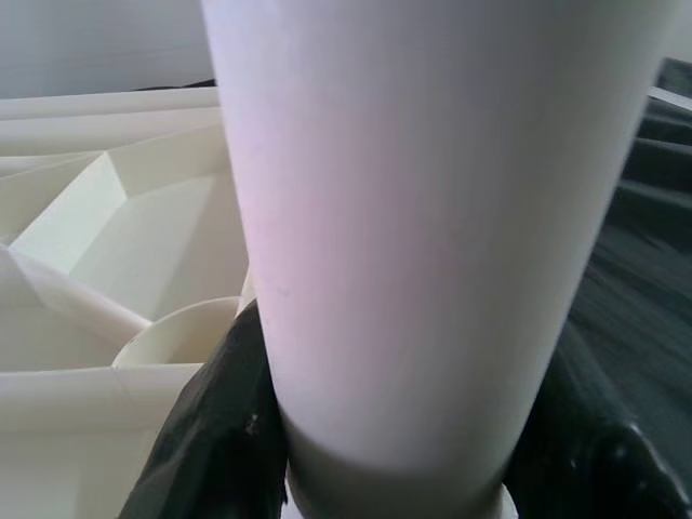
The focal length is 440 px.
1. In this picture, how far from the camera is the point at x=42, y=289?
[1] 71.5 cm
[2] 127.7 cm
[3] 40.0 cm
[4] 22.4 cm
4
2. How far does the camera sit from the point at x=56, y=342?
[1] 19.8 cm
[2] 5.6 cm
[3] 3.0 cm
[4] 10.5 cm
1
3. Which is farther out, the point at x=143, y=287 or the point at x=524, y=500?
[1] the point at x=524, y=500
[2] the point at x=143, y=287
2
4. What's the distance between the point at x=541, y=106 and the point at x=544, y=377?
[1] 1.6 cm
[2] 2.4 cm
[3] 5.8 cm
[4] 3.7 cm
4
